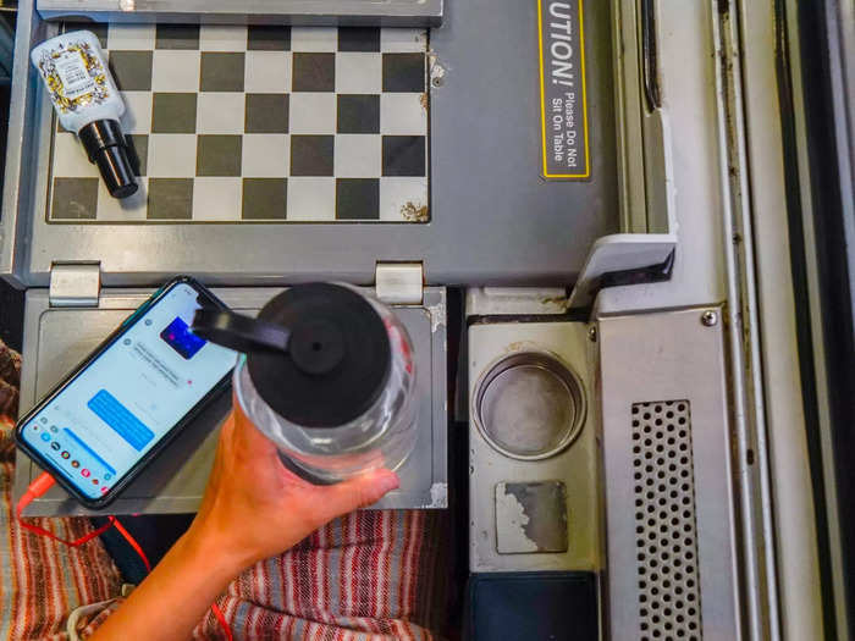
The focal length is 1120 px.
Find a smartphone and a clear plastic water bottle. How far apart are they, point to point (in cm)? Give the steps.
Smartphone: pixel (127, 396), depth: about 70.0 cm
Clear plastic water bottle: pixel (323, 379), depth: about 53.8 cm
Difference across the image: about 13.9 cm
Depth difference = 70.0 - 53.8 = 16.2 cm
Total distance = sqrt(difference across the image^2 + depth difference^2) = sqrt(13.9^2 + 16.2^2) = 21.3 cm
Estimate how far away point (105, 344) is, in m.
0.70
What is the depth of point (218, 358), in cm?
70.8
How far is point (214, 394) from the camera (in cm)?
70.4
